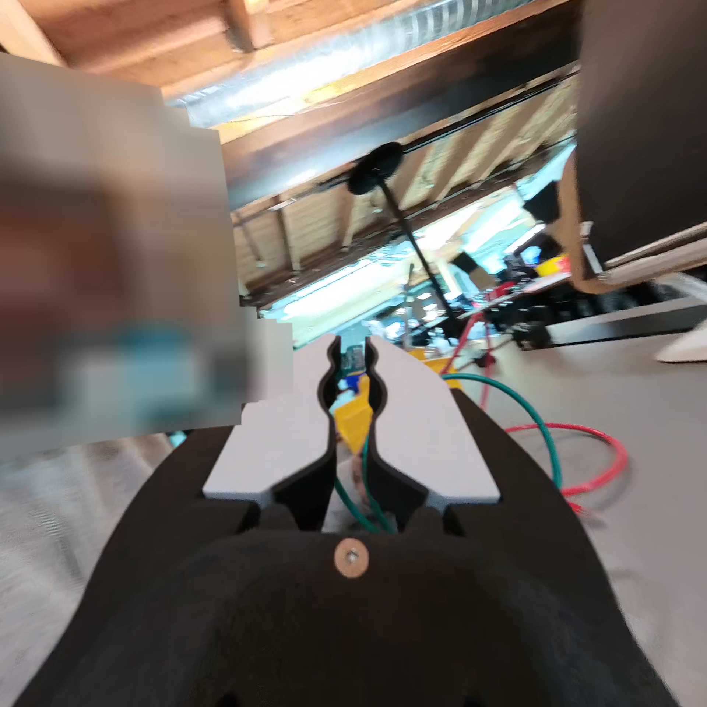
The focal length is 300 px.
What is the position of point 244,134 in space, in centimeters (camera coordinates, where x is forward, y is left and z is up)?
(233.2, 85.5, 171.8)

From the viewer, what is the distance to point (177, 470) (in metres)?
0.069

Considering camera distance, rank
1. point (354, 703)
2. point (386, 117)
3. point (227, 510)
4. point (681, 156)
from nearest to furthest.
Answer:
1. point (354, 703)
2. point (227, 510)
3. point (681, 156)
4. point (386, 117)

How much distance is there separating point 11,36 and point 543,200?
284.5cm

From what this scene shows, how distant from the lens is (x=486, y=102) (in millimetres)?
4451

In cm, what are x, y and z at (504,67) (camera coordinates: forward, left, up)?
(264.4, -134.4, 254.9)

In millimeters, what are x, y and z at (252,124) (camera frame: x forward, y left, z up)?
(2265, 772, 1751)

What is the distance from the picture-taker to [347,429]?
1.996ft

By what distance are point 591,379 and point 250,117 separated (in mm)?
2745

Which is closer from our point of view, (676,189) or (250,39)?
(676,189)

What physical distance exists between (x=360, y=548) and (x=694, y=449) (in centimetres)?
35.8

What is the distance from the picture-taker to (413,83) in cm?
254.2

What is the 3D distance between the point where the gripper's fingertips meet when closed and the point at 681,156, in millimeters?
446

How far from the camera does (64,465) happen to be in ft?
0.837

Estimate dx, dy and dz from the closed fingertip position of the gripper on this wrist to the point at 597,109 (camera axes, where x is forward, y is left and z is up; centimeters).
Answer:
(27.3, -34.5, 33.7)

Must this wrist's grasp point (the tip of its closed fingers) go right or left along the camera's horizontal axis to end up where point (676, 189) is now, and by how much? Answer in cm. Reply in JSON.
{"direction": "right", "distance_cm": 35.5}

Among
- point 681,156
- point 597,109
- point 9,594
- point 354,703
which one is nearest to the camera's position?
point 354,703

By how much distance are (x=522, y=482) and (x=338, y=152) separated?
9.615 ft

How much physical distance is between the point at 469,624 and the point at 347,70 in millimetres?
2767

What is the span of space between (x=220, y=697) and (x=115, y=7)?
10.091 feet

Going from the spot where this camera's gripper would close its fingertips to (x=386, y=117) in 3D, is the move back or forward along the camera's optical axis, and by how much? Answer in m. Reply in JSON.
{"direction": "forward", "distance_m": 2.362}

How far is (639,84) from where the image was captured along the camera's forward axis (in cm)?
36.4

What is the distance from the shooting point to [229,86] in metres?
1.787

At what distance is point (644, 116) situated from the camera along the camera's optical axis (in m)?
0.357

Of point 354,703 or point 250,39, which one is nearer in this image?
point 354,703

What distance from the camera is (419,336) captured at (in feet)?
15.970

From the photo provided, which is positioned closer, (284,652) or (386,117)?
(284,652)
